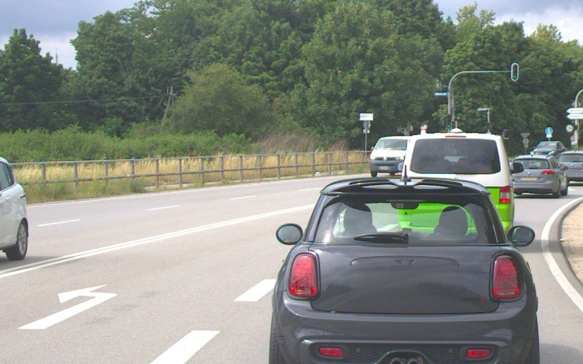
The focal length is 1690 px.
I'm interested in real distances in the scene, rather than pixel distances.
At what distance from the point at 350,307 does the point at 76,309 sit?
7320 mm

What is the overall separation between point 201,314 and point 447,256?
6.65 m

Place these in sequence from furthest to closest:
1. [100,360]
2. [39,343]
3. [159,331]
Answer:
[159,331], [39,343], [100,360]

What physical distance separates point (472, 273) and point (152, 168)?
2458 inches

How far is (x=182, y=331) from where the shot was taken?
15018mm

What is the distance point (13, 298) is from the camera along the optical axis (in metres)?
18.2

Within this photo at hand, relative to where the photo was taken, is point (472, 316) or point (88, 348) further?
point (88, 348)

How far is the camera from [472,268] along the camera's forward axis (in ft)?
33.2

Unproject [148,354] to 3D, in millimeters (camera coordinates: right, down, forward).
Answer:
(-1119, 1341, 13292)

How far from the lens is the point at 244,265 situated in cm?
2341

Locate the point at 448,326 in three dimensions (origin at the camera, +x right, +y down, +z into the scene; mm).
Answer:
(943, 865, 10145)

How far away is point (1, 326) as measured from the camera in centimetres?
1528

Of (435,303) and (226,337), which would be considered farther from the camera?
(226,337)

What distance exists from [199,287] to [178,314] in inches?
127

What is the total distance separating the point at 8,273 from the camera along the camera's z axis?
2182cm

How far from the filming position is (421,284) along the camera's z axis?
10191 millimetres

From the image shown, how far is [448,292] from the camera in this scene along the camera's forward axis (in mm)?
10103

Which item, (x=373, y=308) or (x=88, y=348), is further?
(x=88, y=348)

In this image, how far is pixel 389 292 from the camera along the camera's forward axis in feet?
33.2

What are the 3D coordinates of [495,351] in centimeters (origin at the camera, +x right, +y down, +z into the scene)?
(121, 101, 1005)

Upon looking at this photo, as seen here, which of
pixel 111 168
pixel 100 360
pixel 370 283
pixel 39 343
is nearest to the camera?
pixel 370 283

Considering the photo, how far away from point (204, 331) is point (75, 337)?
46.4 inches

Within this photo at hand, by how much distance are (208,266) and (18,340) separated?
29.9 feet
